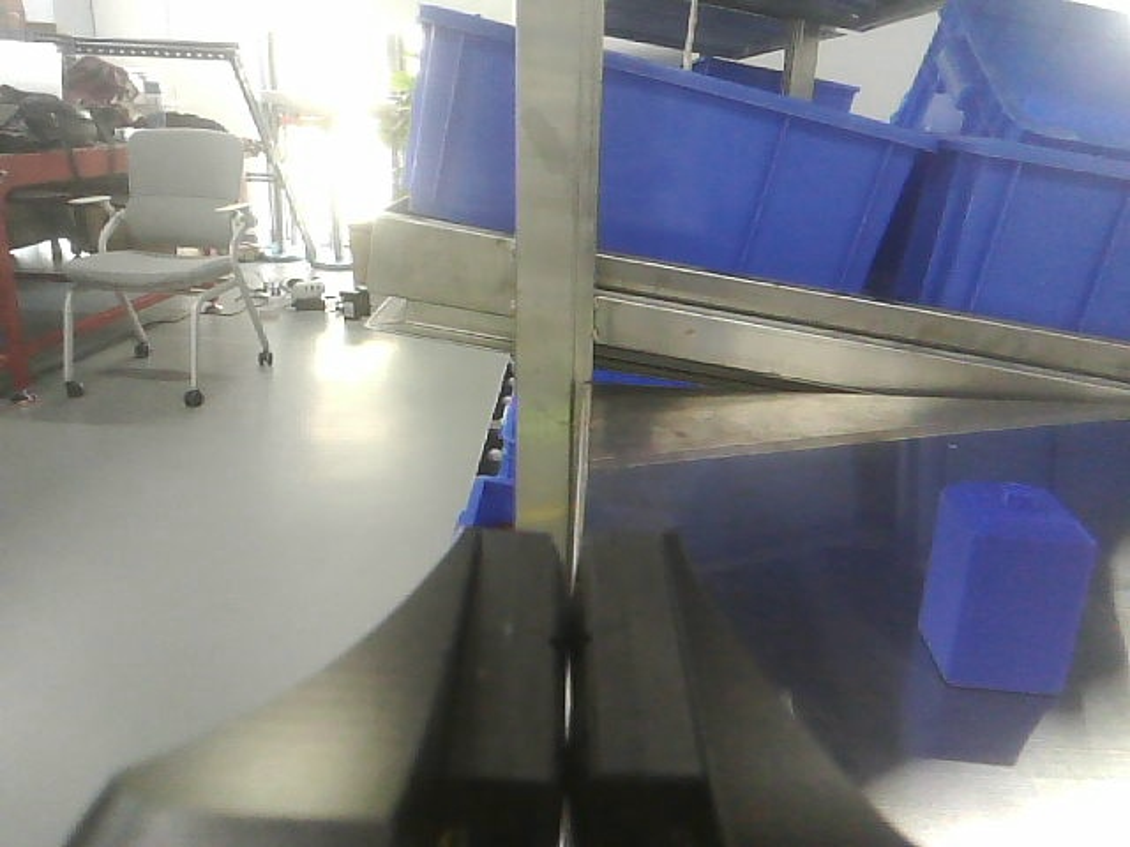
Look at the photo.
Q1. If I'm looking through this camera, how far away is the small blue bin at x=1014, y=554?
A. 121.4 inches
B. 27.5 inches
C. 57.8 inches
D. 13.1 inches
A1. D.

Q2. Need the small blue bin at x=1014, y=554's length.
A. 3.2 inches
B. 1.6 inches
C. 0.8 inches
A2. A.

